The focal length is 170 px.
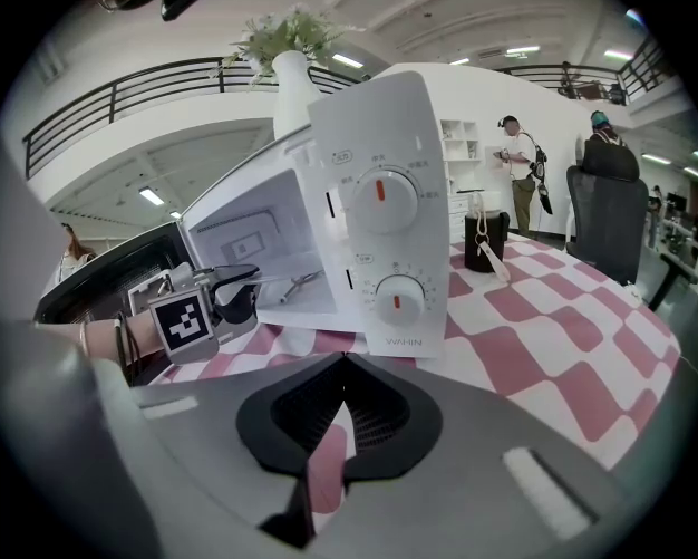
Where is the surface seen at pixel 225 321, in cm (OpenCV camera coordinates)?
(-14.3, 5.0, 16.9)

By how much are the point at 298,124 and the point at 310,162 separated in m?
0.118

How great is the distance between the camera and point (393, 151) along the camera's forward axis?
84mm

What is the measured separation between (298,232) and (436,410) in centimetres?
49.6

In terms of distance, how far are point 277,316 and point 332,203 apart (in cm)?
22.6

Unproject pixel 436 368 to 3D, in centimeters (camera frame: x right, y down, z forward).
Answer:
(9.8, 10.0, 16.5)

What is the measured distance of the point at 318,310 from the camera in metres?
0.246

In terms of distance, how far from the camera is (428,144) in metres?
0.076

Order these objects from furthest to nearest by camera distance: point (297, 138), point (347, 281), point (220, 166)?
point (220, 166), point (347, 281), point (297, 138)

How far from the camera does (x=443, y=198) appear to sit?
9.0cm

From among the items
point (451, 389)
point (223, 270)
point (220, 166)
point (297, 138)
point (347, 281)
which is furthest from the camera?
point (220, 166)

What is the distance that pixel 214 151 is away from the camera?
1.708 m

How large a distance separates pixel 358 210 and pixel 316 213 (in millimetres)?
70

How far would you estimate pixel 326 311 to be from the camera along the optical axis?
239 mm

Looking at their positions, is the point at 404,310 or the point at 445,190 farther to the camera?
the point at 404,310

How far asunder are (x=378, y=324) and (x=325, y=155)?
148mm

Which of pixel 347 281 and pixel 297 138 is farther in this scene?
pixel 347 281

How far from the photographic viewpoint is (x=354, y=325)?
21.4 cm

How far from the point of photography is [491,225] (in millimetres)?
247

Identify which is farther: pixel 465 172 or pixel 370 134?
pixel 465 172

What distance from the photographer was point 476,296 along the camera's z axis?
0.805 feet

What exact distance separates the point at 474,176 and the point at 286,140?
3521 millimetres

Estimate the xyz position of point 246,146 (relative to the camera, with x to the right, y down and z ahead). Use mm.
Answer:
(-1624, -2099, 2008)
